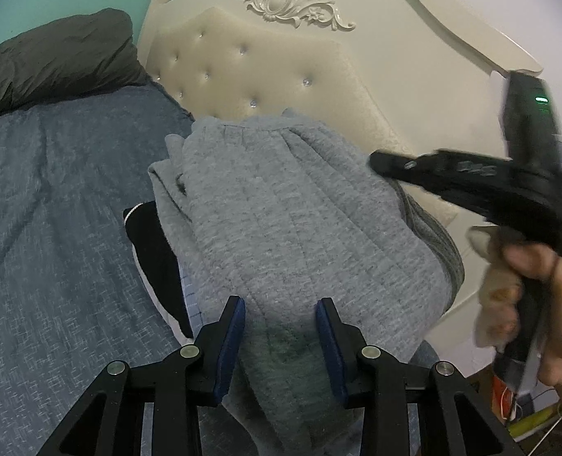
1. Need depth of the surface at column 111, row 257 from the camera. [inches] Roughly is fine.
12 inches.
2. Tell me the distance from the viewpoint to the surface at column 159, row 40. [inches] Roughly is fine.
The depth is 25 inches.
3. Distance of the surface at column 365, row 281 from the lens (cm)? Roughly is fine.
Somewhere near 14 centimeters.
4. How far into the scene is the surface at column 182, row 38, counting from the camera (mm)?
About 576 millimeters.
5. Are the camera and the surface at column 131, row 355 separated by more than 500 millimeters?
No.
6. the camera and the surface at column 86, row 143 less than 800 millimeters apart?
Yes.
